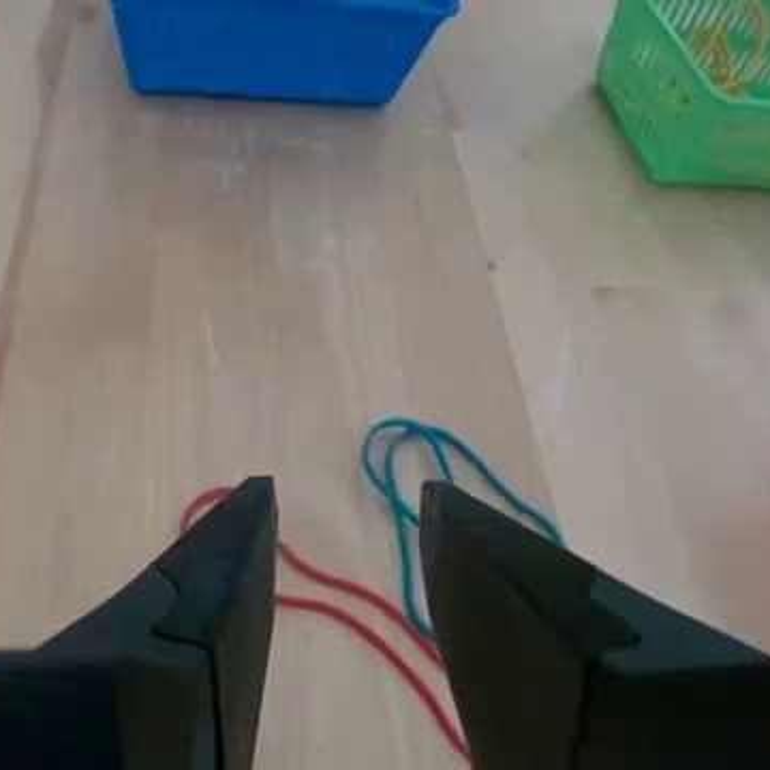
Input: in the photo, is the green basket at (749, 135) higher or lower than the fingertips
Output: Higher.
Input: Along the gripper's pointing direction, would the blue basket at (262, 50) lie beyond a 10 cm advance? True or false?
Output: True.
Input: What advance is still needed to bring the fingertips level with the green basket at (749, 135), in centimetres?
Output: 24.3 cm.
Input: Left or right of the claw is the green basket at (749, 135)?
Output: Right.
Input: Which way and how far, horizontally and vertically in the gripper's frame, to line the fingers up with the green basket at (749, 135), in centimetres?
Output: 20.4 cm to the right and 5.3 cm up.
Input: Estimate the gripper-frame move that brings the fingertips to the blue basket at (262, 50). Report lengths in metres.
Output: 0.021 m to the left, 0.087 m up and 0.236 m forward.
